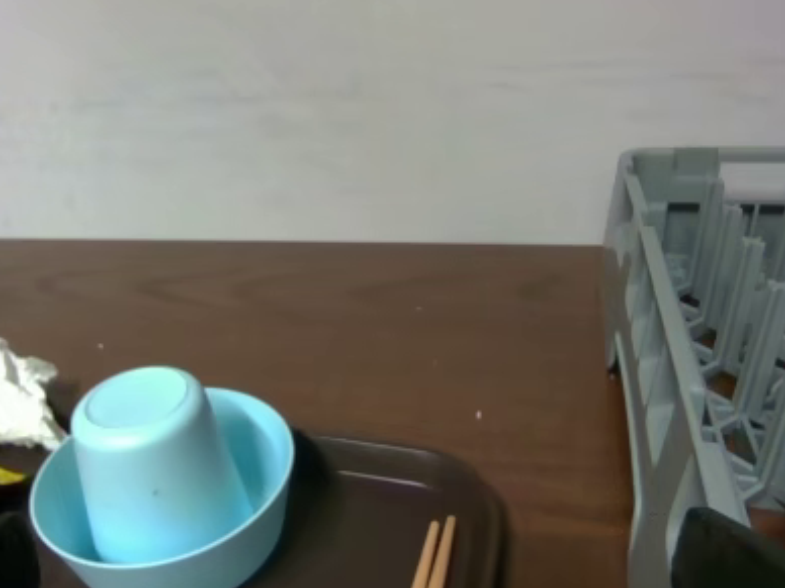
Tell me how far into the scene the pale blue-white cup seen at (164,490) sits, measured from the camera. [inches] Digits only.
10.5
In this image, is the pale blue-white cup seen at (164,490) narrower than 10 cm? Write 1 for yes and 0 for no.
1
